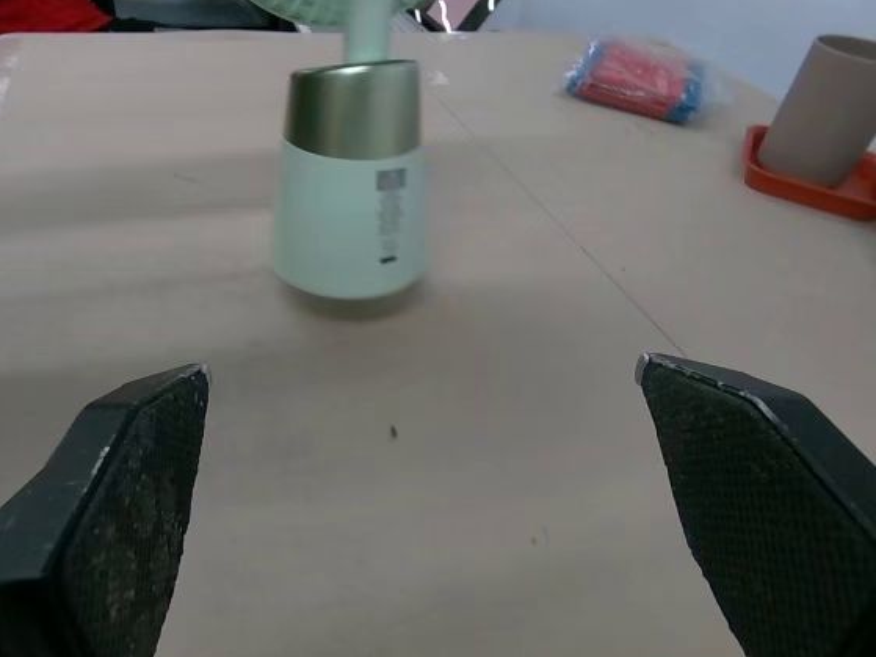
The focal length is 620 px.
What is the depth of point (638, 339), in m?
0.323
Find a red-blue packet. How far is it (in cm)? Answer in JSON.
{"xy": [643, 74], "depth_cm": 59.4}
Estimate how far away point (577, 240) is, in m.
0.394
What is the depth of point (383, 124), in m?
0.267
